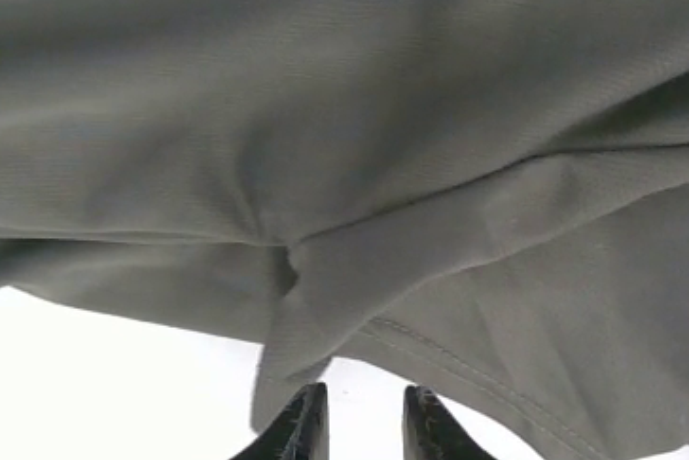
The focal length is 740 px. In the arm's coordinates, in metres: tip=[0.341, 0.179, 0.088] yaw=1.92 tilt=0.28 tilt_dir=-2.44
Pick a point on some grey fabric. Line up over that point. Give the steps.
Grey fabric: at (582, 141)
Spot straight below the gripper: (382, 280)
Gap right in the picture ≈ 0.046 m
Gap up in the picture ≈ 0.030 m
Picture right, in the arm's axes = (cos(yaw), sin(yaw)) = (cos(1.92), sin(1.92)) = (-0.342, 0.940)
Picture up, in the arm's axes = (-sin(yaw), cos(yaw)) = (-0.940, -0.342)
Move = gap right × picture right + gap up × picture up = 0.046 × (-0.342, 0.940) + 0.030 × (-0.940, -0.342) = (-0.044, 0.033) m
Target = tip + move = (0.341, 0.179) + (-0.044, 0.033) = (0.297, 0.212) m
Distance to move = √((-0.044)² + 0.033²) = 0.055 m
Lined up before the move (within 0.02 m)? 0.055 ≥ 0.02, so no
